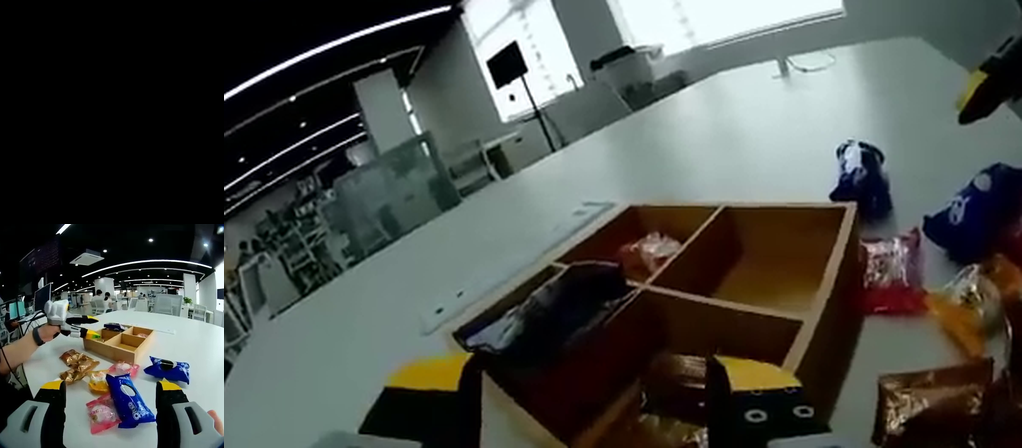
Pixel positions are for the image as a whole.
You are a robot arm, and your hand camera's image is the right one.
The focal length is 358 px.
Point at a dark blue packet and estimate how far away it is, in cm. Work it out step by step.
Pixel: (550, 311)
Opposite edges: (532, 291), (566, 345)
Apparent size = √((566 - 532)² + (345 - 291)²) = 64 px
Physical size ≈ 3.2 cm
Distance from the camera = focal length · physical size / apparent size = 358 · 3.2 / 64 = 17.9 cm
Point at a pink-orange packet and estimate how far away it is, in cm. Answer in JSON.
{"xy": [650, 254], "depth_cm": 25.8}
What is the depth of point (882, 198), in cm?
20.1
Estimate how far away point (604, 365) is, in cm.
17.5
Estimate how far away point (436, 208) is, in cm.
113.2
